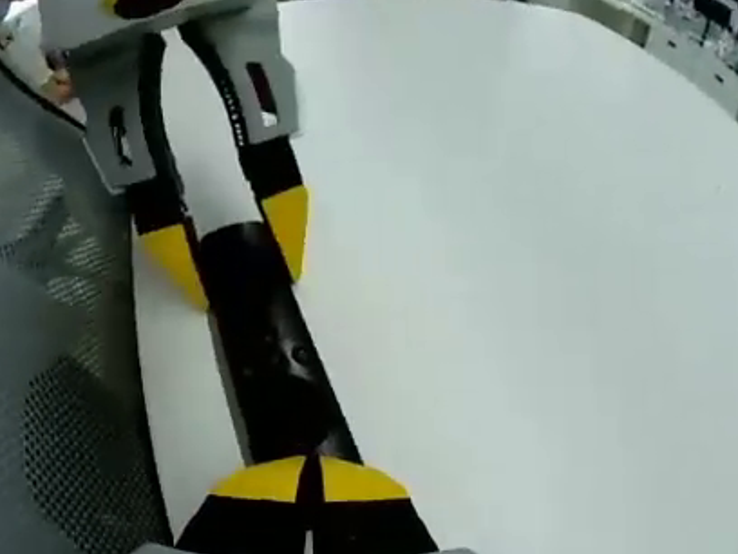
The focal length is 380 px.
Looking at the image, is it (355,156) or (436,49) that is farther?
(436,49)

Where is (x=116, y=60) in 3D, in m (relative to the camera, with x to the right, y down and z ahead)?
(-0.098, -0.089, 0.112)

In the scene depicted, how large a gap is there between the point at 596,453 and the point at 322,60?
0.42m

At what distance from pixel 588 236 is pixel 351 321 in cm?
17.0

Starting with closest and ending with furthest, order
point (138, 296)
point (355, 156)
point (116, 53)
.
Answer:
1. point (116, 53)
2. point (138, 296)
3. point (355, 156)

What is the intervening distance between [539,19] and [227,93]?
83.9cm

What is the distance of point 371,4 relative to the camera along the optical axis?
567 millimetres

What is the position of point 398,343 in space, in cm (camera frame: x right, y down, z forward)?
(1.4, 3.0, 17.4)

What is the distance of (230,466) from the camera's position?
0.13m

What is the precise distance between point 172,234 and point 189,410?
0.262 feet

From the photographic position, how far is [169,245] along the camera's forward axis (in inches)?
6.21

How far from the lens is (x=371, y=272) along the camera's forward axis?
0.647 feet

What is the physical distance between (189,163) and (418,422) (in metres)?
0.23

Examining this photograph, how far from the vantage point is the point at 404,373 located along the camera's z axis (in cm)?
16.5

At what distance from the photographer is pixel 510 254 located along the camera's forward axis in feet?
0.69

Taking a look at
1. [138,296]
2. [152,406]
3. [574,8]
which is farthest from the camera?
[574,8]

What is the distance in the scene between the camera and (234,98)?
141mm

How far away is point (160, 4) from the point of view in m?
0.08

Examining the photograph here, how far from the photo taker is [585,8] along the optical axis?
202.9 cm

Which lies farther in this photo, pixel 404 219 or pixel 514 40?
pixel 514 40

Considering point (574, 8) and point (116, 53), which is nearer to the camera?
point (116, 53)

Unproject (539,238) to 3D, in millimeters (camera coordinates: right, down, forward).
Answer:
(107, -23, 221)

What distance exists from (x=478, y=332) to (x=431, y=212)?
81 mm
